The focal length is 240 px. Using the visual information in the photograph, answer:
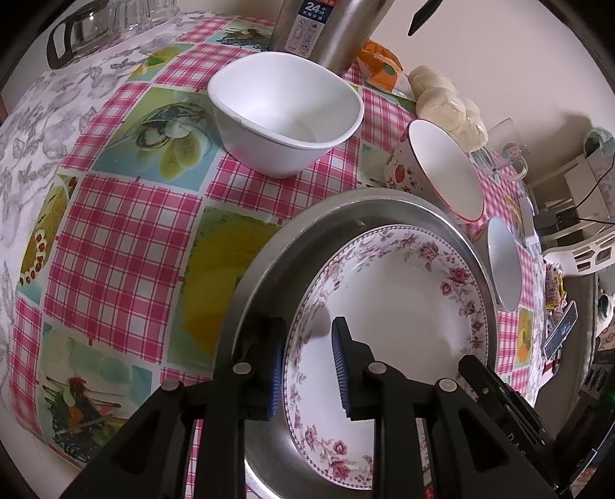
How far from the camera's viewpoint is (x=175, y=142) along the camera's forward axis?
6.31 inches

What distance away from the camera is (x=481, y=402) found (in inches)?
4.49

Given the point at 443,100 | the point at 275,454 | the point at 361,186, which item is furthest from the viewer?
the point at 443,100

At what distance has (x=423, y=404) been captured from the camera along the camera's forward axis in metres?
0.062

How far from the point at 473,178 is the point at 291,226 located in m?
0.227

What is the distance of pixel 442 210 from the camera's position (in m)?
0.167

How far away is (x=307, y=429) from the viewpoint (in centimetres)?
10.5

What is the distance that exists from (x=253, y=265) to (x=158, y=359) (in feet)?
0.337

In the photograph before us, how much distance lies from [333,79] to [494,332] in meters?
0.269

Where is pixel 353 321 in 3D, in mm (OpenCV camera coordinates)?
(30, 36, 145)

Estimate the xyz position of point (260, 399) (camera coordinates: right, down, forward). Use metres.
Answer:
(-0.015, 0.044, 0.067)

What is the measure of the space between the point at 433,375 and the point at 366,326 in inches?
3.28

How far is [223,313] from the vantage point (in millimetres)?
150

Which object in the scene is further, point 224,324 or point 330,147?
point 330,147

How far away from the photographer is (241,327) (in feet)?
0.308

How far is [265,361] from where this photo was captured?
8.2 cm

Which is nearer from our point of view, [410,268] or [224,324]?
[224,324]

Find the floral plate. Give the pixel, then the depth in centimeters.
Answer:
[391,307], 15.6 centimeters
